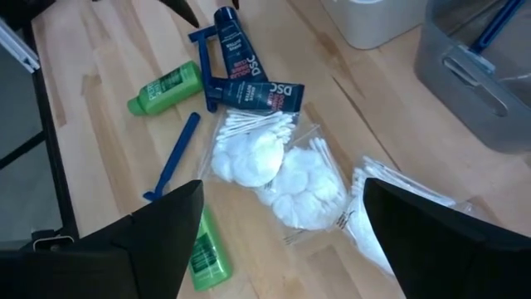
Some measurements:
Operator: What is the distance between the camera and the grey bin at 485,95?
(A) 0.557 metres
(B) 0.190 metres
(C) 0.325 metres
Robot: (B) 0.190 metres
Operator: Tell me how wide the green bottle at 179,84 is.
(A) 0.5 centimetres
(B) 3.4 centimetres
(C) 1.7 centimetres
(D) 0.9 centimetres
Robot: (B) 3.4 centimetres
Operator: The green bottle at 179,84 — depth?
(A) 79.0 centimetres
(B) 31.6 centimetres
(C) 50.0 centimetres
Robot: (B) 31.6 centimetres
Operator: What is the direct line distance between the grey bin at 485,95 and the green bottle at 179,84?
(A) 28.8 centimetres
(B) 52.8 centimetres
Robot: (A) 28.8 centimetres
